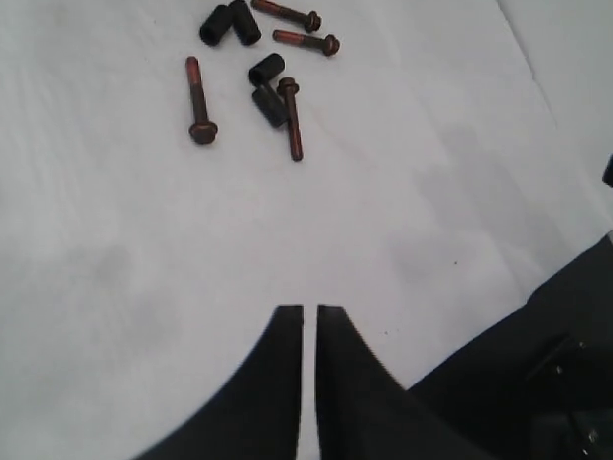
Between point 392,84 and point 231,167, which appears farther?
point 392,84

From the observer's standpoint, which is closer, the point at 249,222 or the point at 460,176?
the point at 249,222

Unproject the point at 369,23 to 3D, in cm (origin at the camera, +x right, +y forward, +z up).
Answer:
(7.2, 55.6, 23.7)

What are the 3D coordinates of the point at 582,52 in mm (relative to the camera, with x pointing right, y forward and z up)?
(420, 742, 271)

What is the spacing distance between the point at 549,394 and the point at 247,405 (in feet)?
1.652

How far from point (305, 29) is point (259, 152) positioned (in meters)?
0.170

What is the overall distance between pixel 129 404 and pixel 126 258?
0.081m

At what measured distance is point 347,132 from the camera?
0.460 metres

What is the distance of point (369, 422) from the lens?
7.1 cm

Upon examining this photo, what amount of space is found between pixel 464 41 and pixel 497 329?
1.384ft

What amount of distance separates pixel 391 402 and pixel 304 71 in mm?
418

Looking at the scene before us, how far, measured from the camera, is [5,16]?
0.986ft

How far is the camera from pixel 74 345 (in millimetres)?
262

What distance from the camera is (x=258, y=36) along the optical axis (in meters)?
0.416

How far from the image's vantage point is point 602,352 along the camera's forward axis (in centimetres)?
49.0

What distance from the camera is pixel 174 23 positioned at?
1.248ft

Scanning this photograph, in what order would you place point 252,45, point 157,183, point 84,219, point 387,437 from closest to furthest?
1. point 387,437
2. point 84,219
3. point 157,183
4. point 252,45

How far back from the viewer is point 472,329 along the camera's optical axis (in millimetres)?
464

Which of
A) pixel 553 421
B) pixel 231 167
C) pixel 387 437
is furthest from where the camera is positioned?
pixel 553 421

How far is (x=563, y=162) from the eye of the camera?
29.29 inches

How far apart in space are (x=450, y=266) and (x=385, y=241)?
8.7 centimetres

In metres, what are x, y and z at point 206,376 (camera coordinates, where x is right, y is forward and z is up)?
(-0.060, 0.298, -0.087)
